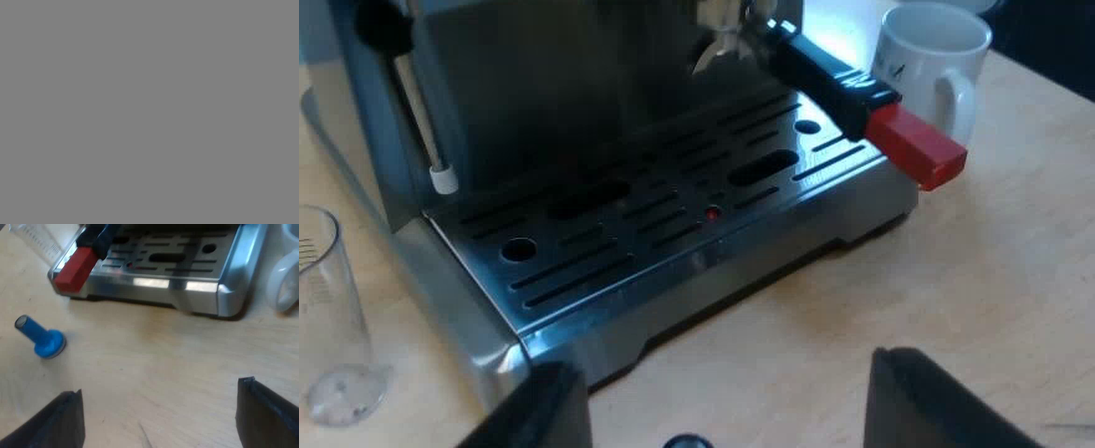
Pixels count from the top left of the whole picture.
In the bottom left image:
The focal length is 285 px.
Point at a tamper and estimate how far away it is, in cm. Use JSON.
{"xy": [45, 341], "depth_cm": 43.4}
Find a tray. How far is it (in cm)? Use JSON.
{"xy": [187, 284], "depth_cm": 35.7}
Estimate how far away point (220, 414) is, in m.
0.313
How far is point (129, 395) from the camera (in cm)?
36.5
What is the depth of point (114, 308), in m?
0.461
